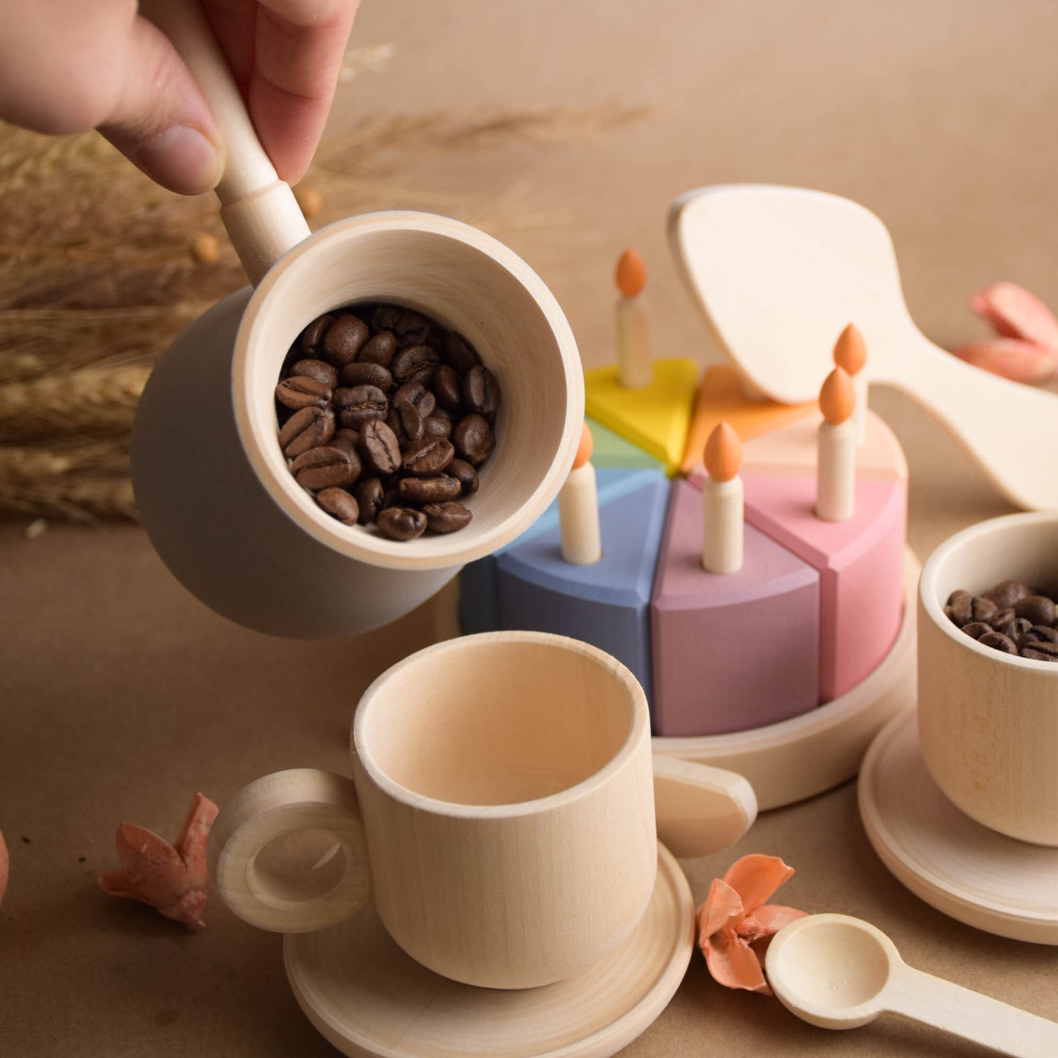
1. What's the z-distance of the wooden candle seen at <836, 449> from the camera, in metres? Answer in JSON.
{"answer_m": 0.513}
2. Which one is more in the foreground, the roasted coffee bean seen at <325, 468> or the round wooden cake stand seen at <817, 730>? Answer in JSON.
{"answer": "roasted coffee bean"}
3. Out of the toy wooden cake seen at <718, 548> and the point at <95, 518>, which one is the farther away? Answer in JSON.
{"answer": "point at <95, 518>"}
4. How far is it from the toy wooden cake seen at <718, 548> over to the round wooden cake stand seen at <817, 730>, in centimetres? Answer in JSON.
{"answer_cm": 5.2}
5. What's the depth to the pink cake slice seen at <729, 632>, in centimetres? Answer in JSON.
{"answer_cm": 49.6}
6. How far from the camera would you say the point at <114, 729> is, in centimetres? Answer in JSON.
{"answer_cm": 55.2}
